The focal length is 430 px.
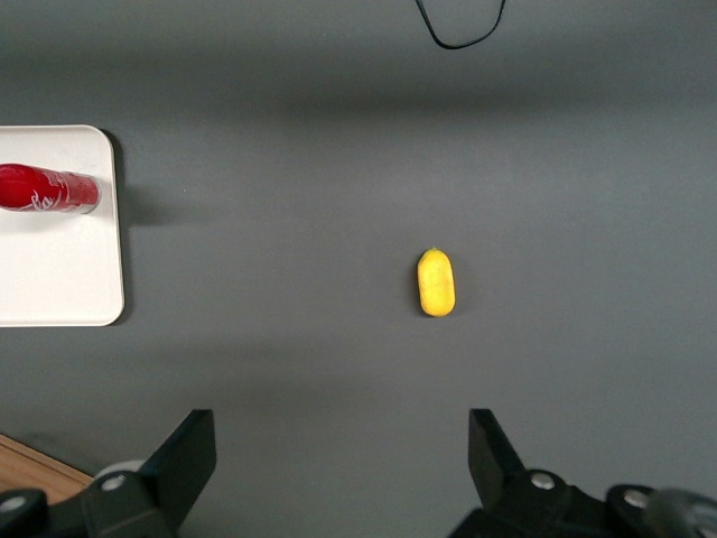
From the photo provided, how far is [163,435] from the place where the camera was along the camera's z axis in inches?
23.79

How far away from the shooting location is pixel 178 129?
559mm

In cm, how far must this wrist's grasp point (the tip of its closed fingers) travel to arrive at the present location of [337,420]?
47.4

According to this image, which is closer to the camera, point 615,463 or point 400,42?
point 400,42

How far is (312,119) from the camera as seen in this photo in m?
0.558

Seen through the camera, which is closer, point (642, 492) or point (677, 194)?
point (642, 492)

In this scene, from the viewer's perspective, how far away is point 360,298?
1.913ft

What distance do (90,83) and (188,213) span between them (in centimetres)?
20.7

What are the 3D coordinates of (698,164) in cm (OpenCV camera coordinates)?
(44.2, -13.9, 56.5)

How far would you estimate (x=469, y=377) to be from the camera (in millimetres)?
595

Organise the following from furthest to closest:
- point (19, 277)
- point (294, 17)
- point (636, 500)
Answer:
point (19, 277) > point (294, 17) > point (636, 500)

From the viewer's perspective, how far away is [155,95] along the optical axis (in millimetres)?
555

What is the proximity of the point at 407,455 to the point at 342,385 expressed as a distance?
138mm

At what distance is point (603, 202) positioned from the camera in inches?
22.43

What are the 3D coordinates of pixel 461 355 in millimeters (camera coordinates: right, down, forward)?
(133, 118, 591)

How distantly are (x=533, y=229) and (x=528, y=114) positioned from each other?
14.9 cm

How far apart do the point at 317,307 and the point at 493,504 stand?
1.640 feet

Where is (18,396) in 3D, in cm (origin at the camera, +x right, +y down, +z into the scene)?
(-48.3, 17.7, 59.8)

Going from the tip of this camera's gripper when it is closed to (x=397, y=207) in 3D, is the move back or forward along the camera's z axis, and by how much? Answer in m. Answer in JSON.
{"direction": "forward", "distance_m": 0.415}

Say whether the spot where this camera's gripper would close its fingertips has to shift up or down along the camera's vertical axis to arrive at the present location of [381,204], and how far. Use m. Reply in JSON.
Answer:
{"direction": "up", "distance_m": 0.139}

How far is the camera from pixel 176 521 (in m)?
0.116

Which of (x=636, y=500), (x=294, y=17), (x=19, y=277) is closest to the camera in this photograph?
(x=636, y=500)

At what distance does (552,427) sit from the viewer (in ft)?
1.978

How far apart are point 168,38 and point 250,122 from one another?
5.79 inches

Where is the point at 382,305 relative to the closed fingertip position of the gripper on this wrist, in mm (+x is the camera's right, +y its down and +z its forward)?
(35, -5, 429)

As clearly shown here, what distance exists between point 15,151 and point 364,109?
46.2cm
